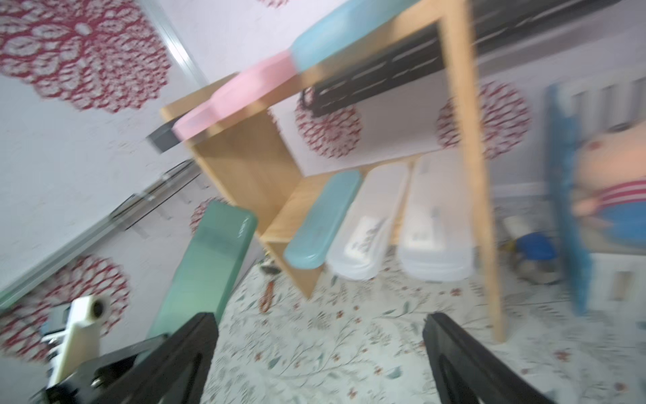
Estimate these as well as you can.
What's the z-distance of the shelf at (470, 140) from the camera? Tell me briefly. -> Estimated at 18.4 cm.
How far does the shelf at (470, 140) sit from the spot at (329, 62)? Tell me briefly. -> It comes to 13.2 cm.
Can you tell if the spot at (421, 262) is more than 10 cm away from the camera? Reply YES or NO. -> YES
